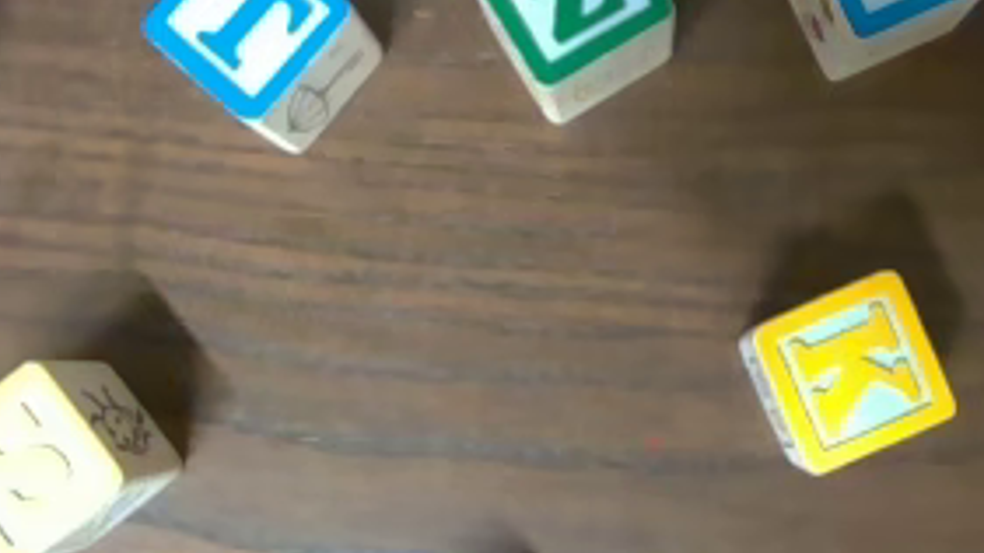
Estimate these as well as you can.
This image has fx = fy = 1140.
> Along the camera's left-right direction, which way would the cube at (50, 460) have to move to get closer to the yellow block at (845, 372): right or left?
right
> In this photo, which edge of the yellow block at (845, 372) faces toward the cube at (50, 460): right or left?
left
